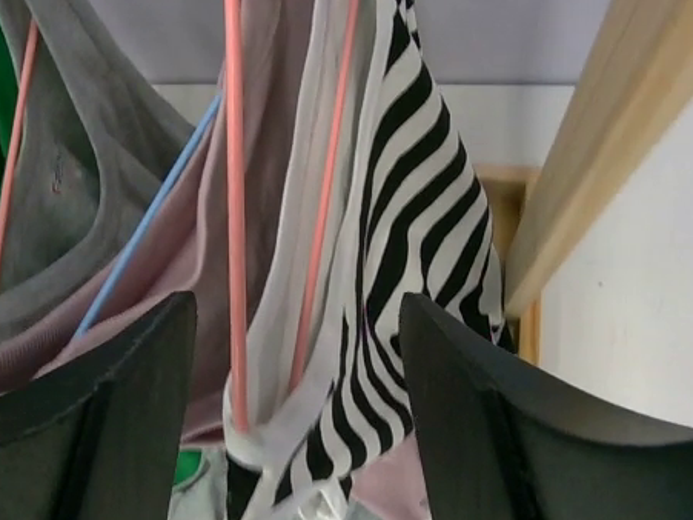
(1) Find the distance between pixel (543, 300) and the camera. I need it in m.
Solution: Its depth is about 0.578 m.
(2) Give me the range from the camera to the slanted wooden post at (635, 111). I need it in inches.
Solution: About 7.0 in from the camera.
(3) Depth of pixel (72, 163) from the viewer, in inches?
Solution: Somewhere near 12.7 in.
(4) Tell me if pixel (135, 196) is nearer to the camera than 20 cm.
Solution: No
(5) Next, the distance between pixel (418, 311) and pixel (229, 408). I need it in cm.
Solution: Approximately 8.4 cm.
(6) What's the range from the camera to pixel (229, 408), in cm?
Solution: About 18.6 cm from the camera.
